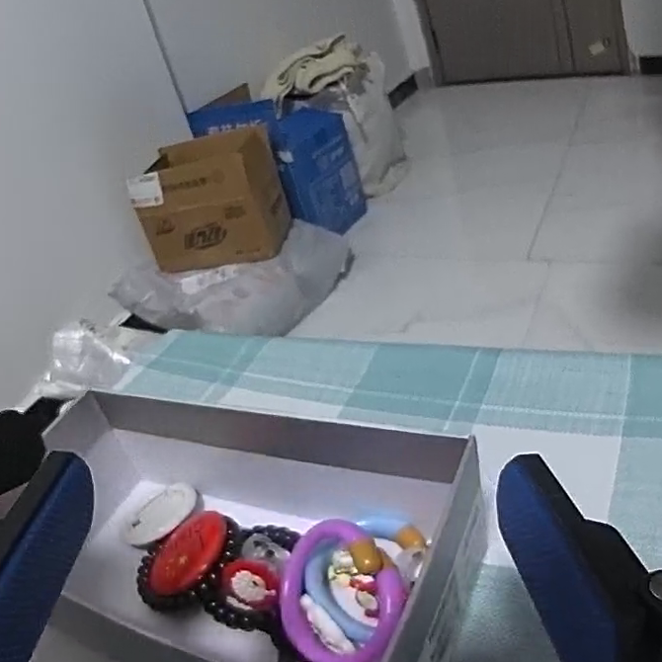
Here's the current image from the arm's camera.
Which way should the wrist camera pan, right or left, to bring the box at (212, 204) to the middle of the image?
left
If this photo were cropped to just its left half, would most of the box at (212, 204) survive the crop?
yes
